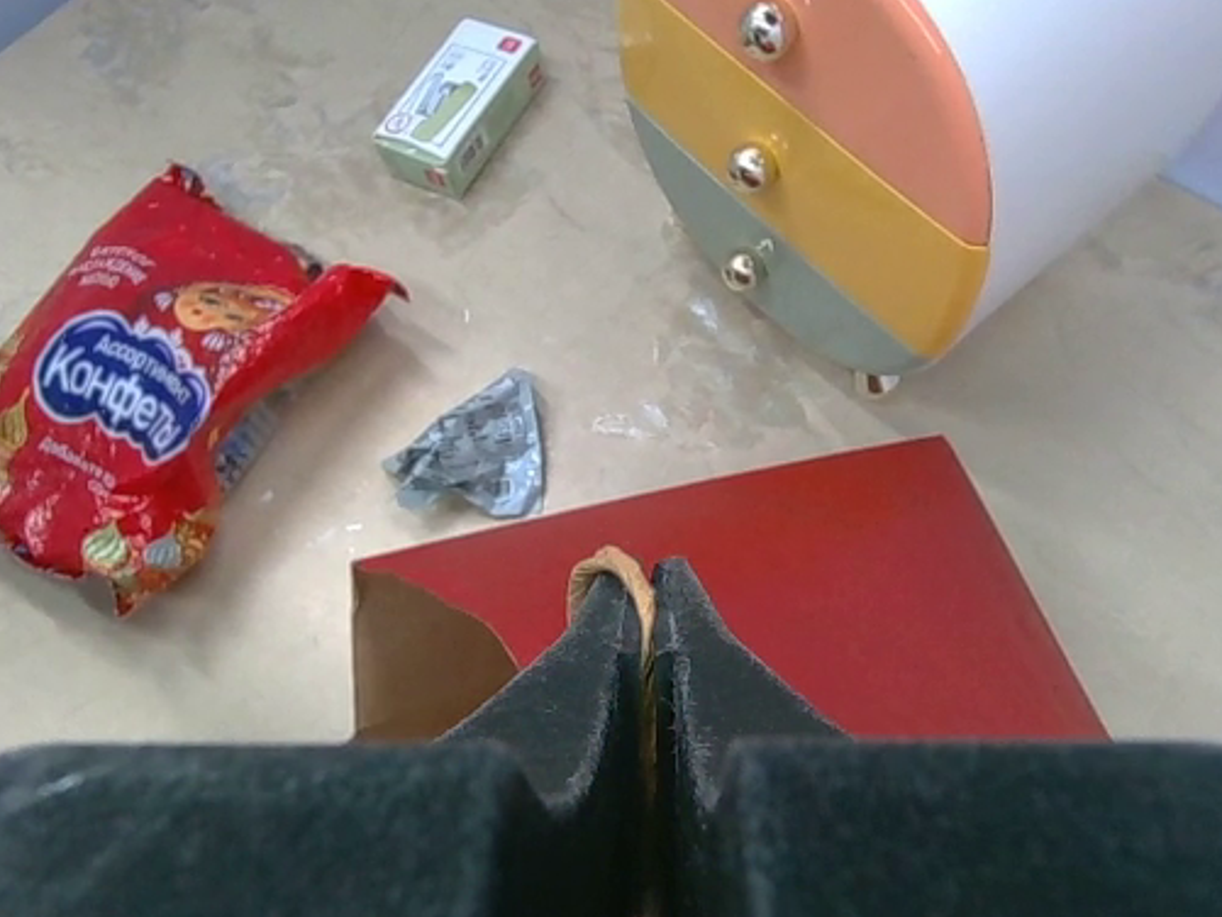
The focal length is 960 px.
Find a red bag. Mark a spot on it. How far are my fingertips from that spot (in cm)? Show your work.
Where the fingertips would meet: pixel (647, 575), depth: about 15.0 cm
Red bag: pixel (89, 449), depth: about 47.6 cm
Forward = object depth - fingertip depth = 47.6 - 15.0 = 32.6 cm
Right of the fingertips: about -28.3 cm
Down from the fingertips: about -2.8 cm
Total distance = sqrt(forward^2 + right^2 + down^2) = sqrt(32.6^2 + (-28.3)^2 + (-2.8)^2) = 43.3 cm
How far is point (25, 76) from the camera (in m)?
0.659
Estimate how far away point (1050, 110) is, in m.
0.337
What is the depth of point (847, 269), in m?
0.429
